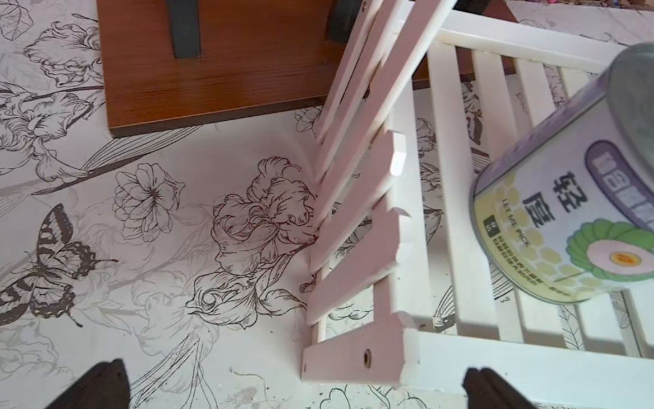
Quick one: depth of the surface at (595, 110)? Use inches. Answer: 5.1 in
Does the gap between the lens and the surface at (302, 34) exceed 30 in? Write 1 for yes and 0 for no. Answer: 0
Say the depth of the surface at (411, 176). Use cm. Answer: 17.4 cm
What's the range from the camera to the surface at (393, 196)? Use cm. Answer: 16.5 cm
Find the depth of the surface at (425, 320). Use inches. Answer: 6.0 in
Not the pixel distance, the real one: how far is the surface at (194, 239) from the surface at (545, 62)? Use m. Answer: 0.272 m
